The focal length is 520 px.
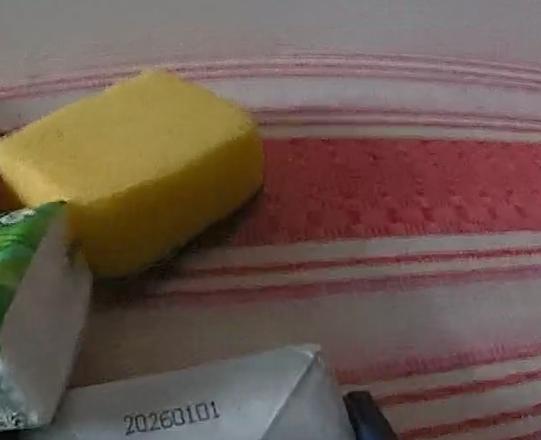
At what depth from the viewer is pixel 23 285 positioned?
93 mm

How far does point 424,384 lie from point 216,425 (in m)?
0.066

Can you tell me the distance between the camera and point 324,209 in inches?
6.84

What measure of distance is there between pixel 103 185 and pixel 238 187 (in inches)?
1.67

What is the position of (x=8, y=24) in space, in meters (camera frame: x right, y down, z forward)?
(-0.112, -0.089, 0.199)

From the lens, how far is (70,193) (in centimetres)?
12.7

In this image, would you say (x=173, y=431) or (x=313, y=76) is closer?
(x=173, y=431)

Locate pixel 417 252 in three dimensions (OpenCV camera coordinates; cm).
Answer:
(4.8, 1.0, 16.5)

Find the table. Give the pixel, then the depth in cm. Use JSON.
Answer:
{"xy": [519, 206], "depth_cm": 18.5}

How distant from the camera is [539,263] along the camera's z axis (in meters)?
0.167

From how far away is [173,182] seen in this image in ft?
0.450

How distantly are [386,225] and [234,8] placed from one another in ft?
0.392

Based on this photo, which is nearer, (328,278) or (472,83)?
(328,278)

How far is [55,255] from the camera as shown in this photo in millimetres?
111

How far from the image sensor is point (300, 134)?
0.199m

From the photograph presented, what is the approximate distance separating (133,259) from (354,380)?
0.223 ft

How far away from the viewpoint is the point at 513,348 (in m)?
0.143

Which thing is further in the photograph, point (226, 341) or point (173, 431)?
point (226, 341)
